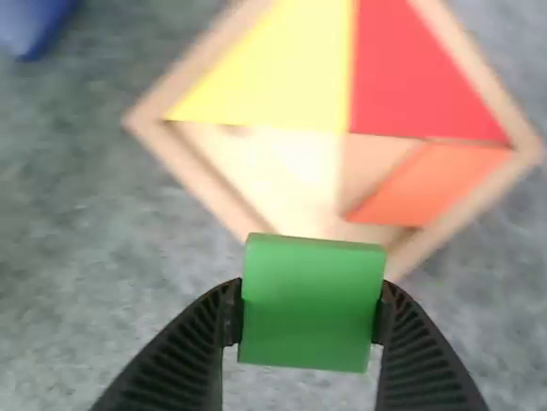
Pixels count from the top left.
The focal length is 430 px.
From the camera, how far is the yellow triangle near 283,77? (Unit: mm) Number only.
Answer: 173
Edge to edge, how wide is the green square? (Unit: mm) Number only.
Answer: 37
